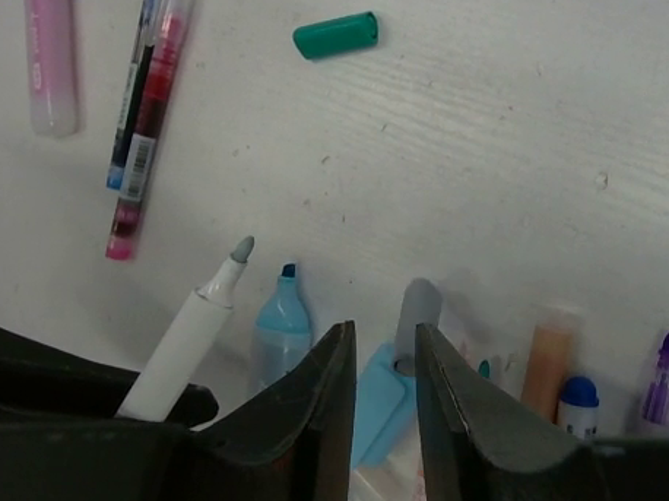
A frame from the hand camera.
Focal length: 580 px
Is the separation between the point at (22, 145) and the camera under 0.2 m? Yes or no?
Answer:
no
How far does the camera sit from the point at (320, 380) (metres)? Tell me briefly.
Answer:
Somewhere near 0.105 m.
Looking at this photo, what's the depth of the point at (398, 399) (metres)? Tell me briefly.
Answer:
Close to 0.191 m.
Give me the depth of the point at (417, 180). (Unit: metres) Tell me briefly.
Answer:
0.202 m.
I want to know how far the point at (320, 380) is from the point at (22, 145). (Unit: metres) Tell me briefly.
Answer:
roughly 0.279 m
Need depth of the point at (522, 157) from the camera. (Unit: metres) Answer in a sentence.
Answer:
It's about 0.183 m away.
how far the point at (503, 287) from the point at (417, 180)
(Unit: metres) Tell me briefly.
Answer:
Estimated: 0.048 m.
